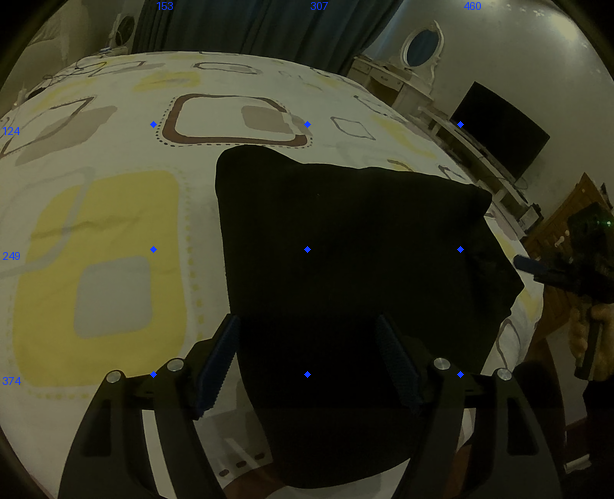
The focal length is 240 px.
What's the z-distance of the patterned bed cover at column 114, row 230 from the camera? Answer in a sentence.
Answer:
By my estimate, the patterned bed cover at column 114, row 230 is 151 millimetres from the camera.
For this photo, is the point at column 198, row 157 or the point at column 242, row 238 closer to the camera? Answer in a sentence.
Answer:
Of the point at column 242, row 238 and the point at column 198, row 157, the one nearer the lens is the point at column 242, row 238.
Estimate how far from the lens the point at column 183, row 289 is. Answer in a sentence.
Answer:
Seen from the camera, the point at column 183, row 289 lies at a depth of 150 millimetres.
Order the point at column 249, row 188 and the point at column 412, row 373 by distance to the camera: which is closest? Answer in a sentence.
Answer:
Of the point at column 249, row 188 and the point at column 412, row 373, the camera is closer to the point at column 412, row 373.
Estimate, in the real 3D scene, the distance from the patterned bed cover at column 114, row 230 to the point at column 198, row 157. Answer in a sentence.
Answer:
Between the patterned bed cover at column 114, row 230 and the point at column 198, row 157, the distance is 139 millimetres.
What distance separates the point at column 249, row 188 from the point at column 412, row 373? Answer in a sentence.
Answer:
distance from the point at column 249, row 188 to the point at column 412, row 373 is roughly 152 millimetres
